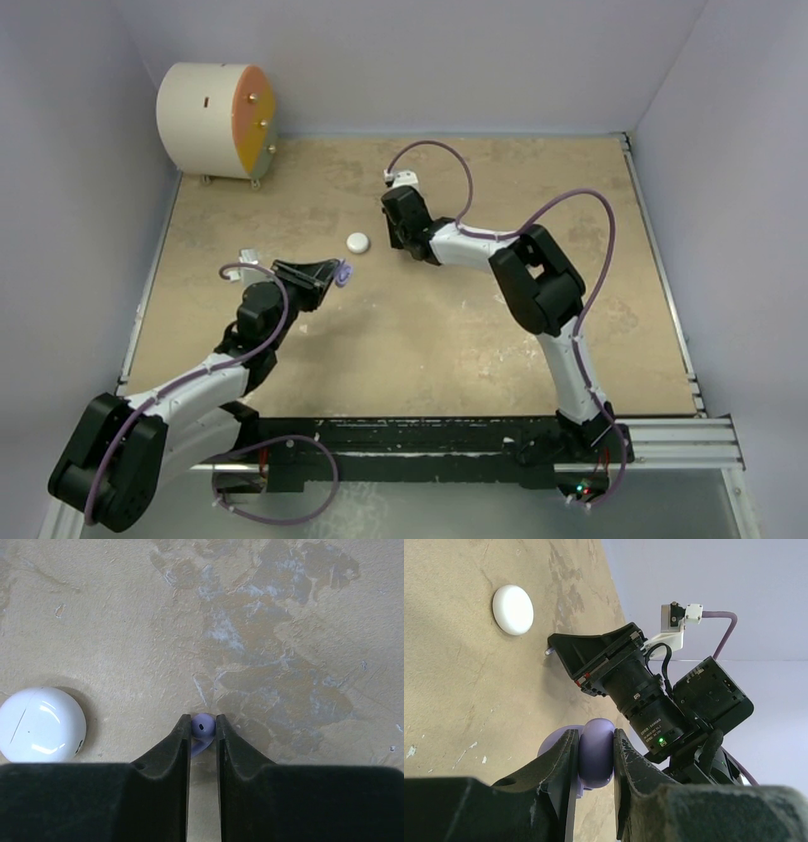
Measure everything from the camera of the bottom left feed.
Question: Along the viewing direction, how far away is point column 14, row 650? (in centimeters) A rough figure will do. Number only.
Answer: 16

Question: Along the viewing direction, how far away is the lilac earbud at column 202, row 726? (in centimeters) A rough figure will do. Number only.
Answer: 15

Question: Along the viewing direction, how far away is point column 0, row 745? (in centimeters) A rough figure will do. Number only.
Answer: 14

